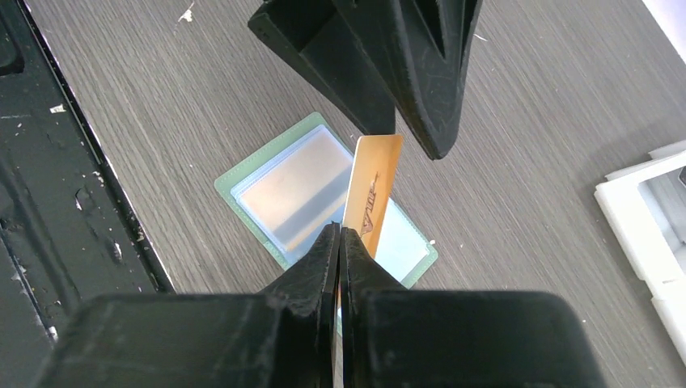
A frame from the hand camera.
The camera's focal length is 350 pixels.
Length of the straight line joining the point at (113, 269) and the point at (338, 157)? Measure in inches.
6.9 in
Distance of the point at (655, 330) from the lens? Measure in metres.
0.352 m
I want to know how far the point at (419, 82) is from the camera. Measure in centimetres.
11.2 cm
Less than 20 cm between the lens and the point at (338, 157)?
No
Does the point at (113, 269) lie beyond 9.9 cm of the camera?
Yes
